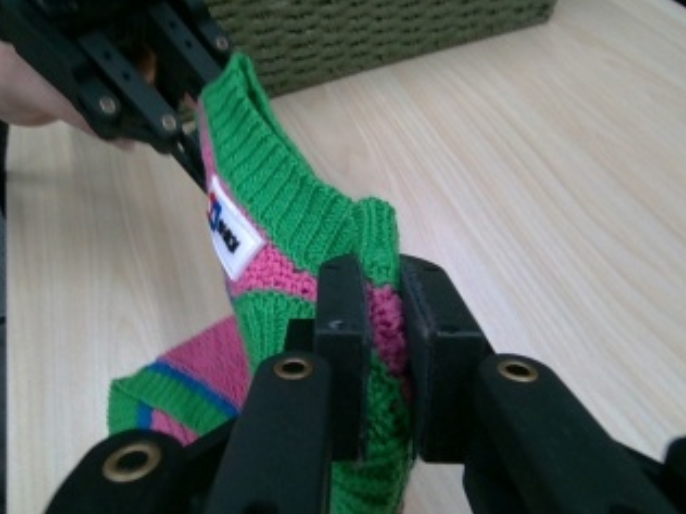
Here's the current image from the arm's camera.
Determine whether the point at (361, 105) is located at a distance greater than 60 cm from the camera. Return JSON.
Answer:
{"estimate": false}
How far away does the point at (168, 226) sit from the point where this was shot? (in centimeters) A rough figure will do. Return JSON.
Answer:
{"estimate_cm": 32}
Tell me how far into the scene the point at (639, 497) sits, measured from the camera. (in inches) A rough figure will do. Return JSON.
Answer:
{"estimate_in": 2}
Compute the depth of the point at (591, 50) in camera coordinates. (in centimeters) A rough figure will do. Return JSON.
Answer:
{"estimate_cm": 41}
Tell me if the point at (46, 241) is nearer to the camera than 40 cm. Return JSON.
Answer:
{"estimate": true}
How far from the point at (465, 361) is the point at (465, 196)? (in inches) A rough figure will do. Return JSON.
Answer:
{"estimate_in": 10}
